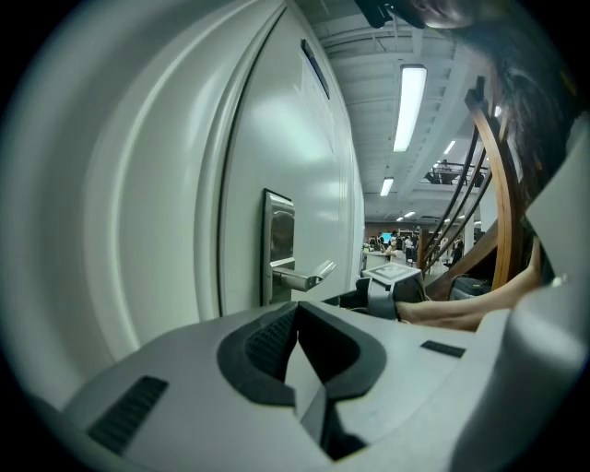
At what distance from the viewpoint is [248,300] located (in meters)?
0.166

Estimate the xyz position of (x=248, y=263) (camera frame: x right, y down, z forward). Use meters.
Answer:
(-0.058, 0.035, 0.166)

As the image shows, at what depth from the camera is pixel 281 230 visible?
0.669 feet

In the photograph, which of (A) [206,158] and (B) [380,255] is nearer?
(A) [206,158]

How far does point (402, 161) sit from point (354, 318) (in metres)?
3.070

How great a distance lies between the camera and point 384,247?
2681mm

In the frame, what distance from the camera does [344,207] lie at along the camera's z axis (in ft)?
2.366

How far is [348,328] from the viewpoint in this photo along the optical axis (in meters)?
0.065

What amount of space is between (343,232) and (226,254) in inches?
26.72

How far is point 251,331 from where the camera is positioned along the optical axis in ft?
0.206

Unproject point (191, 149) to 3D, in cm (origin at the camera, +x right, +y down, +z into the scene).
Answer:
(-8.6, -7.0, 8.8)

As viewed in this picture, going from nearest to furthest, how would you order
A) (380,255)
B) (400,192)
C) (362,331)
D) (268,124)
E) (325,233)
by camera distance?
(362,331), (268,124), (325,233), (380,255), (400,192)

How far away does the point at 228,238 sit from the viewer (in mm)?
140

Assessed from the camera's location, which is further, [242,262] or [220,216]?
[242,262]

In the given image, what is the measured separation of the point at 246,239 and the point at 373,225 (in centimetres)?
451.3

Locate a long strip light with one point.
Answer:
[407,106]

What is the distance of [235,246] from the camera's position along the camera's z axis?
148 millimetres

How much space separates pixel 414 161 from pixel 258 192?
10.102 feet
